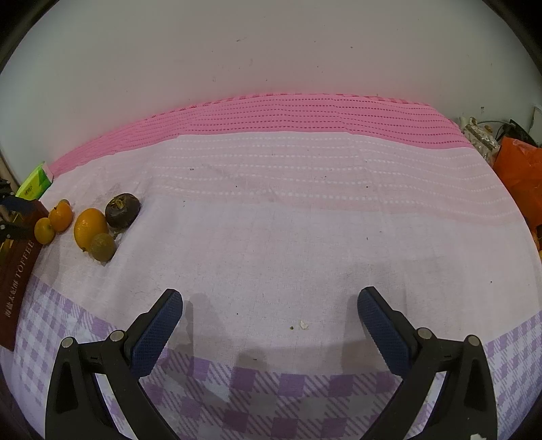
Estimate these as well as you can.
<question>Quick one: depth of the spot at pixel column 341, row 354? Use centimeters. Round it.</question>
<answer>10</answer>
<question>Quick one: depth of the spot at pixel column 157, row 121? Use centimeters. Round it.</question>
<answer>37</answer>
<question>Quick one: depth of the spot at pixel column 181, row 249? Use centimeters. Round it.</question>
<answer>16</answer>
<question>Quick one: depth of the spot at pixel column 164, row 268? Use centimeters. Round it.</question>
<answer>15</answer>
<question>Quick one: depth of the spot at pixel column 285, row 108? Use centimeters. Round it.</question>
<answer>31</answer>
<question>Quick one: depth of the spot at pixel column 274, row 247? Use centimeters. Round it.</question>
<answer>15</answer>
